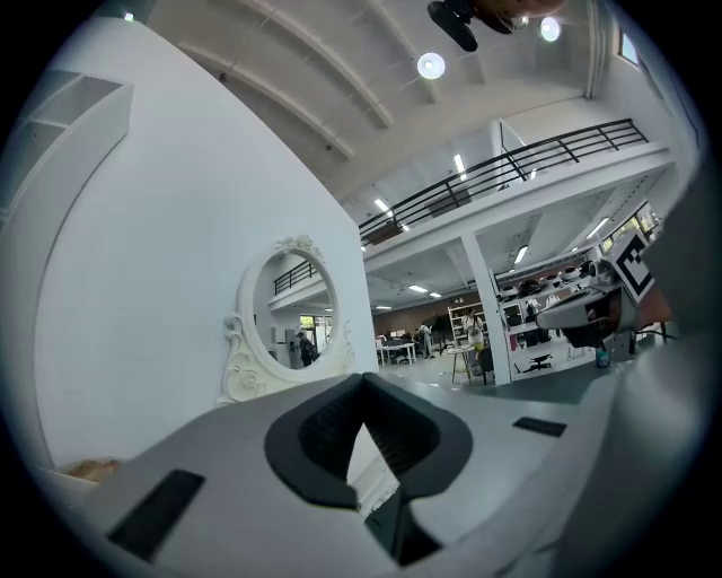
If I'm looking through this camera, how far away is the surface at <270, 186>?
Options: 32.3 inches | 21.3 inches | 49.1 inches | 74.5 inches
32.3 inches
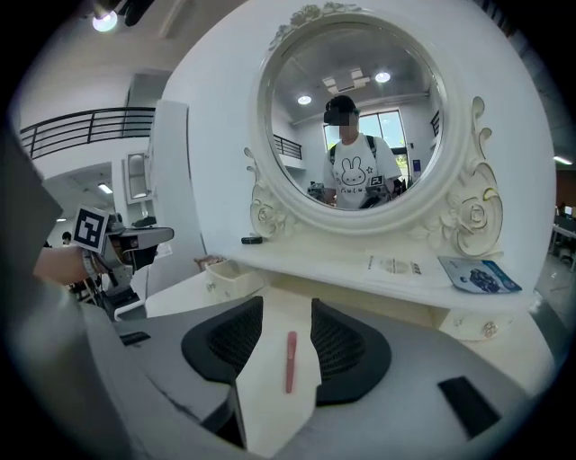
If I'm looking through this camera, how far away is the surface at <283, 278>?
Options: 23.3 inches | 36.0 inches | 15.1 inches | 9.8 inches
15.1 inches
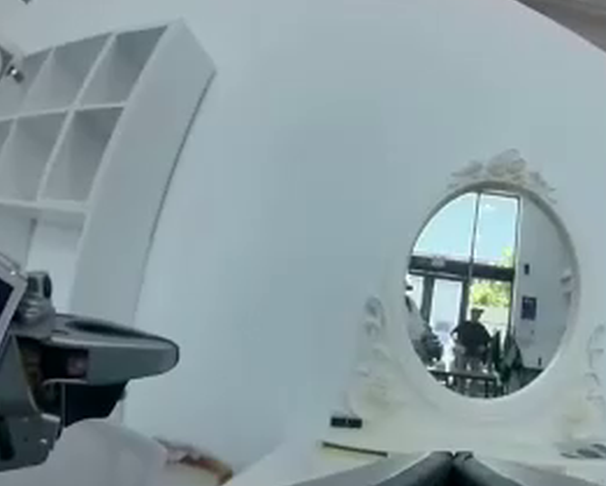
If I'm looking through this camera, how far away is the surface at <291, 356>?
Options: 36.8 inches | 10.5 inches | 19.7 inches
36.8 inches
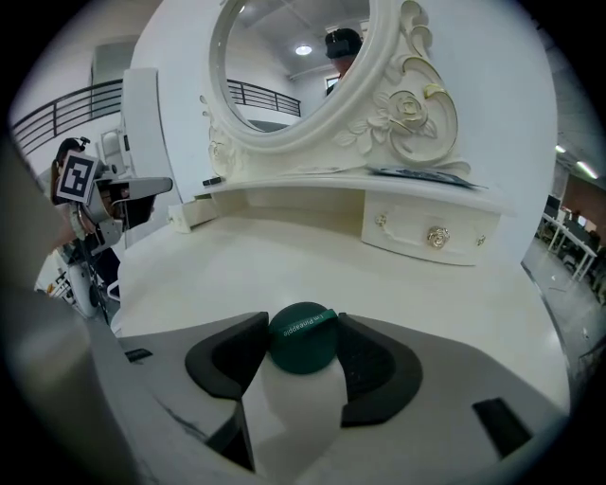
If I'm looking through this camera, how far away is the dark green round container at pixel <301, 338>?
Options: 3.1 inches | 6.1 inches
3.1 inches
